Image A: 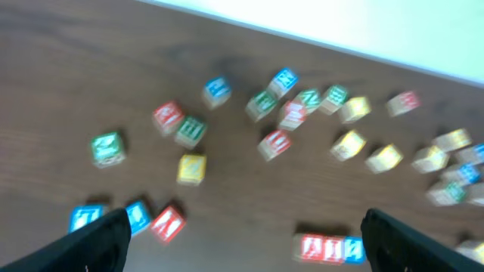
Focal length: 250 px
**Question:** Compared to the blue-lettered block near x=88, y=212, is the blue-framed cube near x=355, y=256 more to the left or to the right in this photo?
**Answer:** right

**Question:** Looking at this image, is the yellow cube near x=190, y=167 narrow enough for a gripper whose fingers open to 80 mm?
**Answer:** yep

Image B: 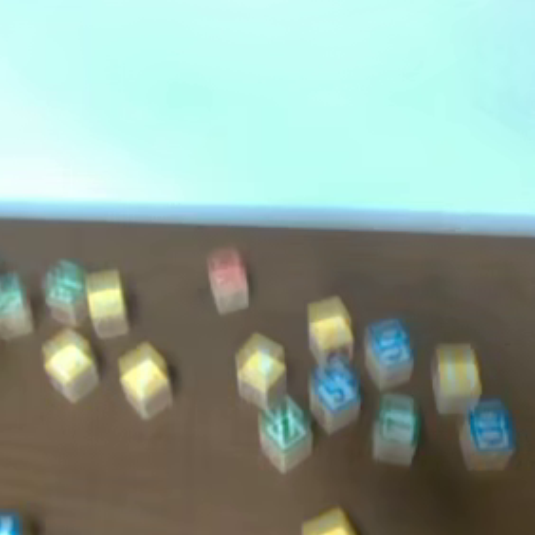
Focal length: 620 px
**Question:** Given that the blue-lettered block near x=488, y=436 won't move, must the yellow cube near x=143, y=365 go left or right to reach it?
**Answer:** right

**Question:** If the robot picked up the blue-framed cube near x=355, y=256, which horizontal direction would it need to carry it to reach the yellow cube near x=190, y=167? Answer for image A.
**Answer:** left

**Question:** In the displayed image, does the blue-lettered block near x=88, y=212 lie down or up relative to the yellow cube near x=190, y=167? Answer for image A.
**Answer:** down

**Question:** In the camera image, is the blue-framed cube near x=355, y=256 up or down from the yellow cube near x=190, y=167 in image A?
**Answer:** down

